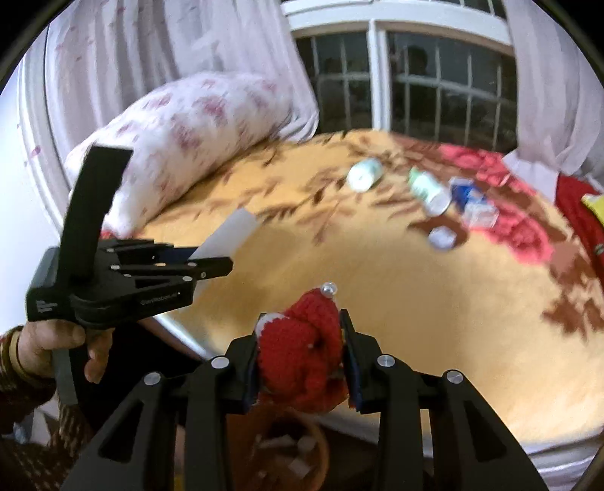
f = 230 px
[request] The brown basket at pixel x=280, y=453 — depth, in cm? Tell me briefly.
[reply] 42.0 centimetres from the camera.
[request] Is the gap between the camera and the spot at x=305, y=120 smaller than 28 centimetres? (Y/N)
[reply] N
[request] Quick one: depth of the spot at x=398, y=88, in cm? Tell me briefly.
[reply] 57.1 centimetres from the camera.
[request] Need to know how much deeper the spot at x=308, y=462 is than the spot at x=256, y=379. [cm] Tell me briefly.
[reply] 31.2 centimetres farther.
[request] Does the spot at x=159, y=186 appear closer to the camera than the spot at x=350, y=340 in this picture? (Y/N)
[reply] N
